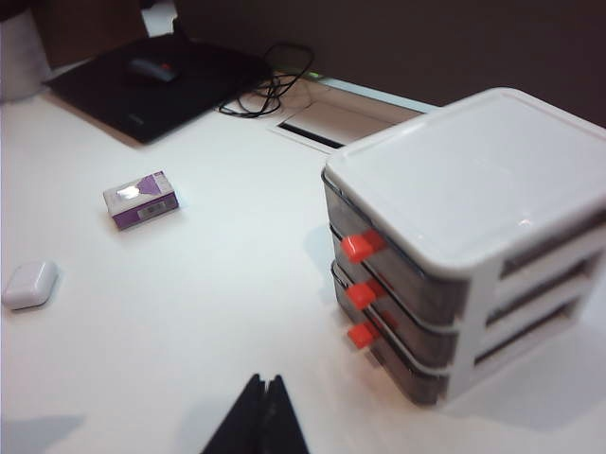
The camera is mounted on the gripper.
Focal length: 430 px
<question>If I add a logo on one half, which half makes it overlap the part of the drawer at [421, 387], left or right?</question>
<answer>right</answer>
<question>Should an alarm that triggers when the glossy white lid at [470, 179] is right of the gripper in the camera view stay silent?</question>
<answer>no</answer>
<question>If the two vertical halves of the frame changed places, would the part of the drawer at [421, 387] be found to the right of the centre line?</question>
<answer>no</answer>
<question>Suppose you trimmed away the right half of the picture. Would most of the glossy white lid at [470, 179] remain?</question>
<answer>no</answer>
